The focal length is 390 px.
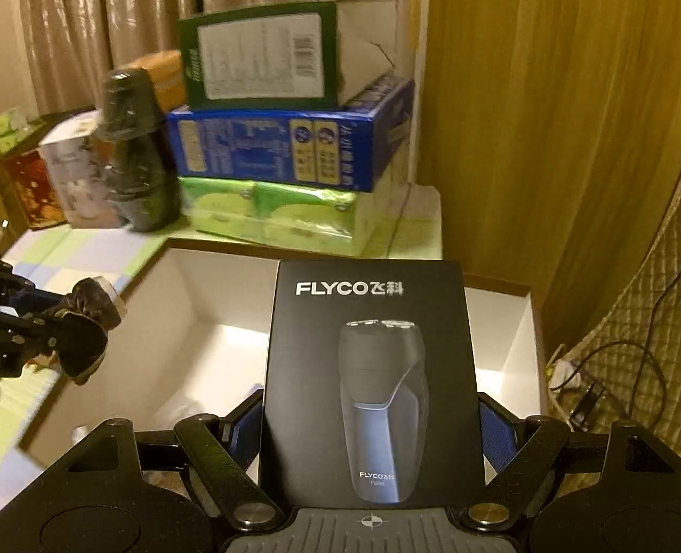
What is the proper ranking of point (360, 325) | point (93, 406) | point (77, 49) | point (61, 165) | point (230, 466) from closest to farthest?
point (230, 466) < point (360, 325) < point (93, 406) < point (61, 165) < point (77, 49)

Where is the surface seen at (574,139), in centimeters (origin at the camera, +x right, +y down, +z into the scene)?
(37.3, -23.1, 54.4)

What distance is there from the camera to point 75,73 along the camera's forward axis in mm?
1384

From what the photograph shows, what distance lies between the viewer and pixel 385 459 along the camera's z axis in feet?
0.35

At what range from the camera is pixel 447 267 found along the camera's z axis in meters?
0.14

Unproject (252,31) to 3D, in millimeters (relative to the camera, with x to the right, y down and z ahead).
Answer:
(-98, -261, 362)

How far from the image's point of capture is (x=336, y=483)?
105mm

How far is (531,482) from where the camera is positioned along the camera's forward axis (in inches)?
2.40

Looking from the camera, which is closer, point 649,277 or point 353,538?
point 353,538

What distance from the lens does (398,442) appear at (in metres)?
0.11

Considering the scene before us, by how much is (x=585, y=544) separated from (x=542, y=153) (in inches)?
25.73

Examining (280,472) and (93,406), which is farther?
(93,406)

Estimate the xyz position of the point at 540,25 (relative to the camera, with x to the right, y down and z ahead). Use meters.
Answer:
(0.278, -0.371, 0.443)

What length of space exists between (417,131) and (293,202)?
25.6cm

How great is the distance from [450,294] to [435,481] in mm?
65

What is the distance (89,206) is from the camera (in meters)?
0.58

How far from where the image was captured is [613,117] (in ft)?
1.64

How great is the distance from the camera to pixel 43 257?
56.7 cm

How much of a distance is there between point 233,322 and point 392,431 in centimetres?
33.7

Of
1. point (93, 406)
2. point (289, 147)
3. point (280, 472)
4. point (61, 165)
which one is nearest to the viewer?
point (280, 472)

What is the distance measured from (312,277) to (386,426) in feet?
0.20

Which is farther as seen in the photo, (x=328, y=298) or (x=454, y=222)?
(x=454, y=222)

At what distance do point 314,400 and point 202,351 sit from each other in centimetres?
31.9
